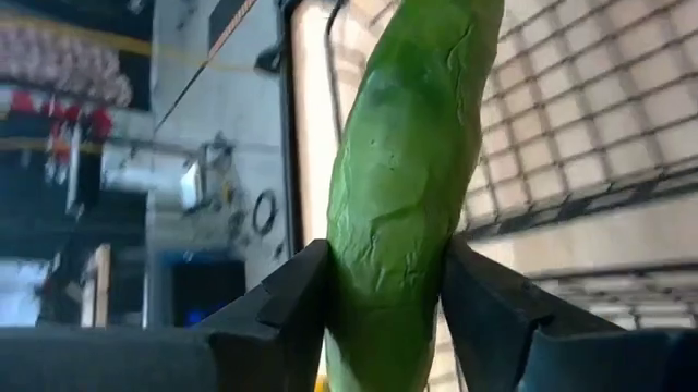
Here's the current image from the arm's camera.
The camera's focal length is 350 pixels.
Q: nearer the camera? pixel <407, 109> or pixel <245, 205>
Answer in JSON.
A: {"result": "pixel <407, 109>"}
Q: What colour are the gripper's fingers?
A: The gripper's fingers are black.
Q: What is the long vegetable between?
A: The two dark gripper fingers
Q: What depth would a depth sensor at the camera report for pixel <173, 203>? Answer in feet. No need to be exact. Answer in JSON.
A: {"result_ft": 11}
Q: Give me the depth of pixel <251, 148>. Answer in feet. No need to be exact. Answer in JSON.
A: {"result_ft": 9}
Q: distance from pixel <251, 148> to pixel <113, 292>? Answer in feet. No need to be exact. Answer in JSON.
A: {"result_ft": 4}
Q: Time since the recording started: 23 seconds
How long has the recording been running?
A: 23 seconds
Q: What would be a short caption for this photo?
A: Gripper holding a green vegetable
